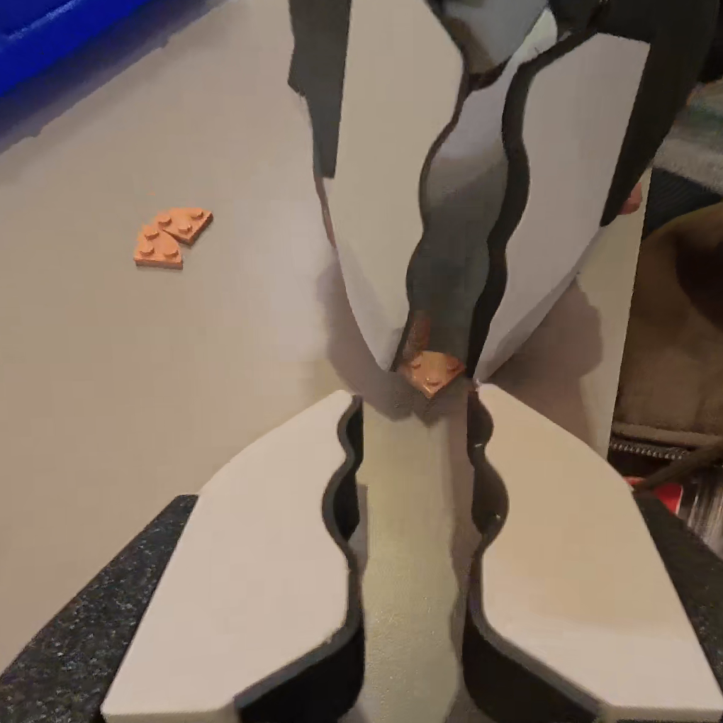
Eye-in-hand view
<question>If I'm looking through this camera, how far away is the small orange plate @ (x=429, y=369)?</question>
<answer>0.178 m.</answer>
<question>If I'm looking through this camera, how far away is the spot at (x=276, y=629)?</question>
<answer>0.069 m.</answer>
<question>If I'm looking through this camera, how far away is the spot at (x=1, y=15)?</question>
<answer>0.232 m.</answer>
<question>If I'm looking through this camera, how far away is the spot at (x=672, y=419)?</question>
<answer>0.188 m.</answer>
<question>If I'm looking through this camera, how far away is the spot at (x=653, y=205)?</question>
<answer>0.390 m.</answer>
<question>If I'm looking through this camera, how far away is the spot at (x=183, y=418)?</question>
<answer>0.182 m.</answer>
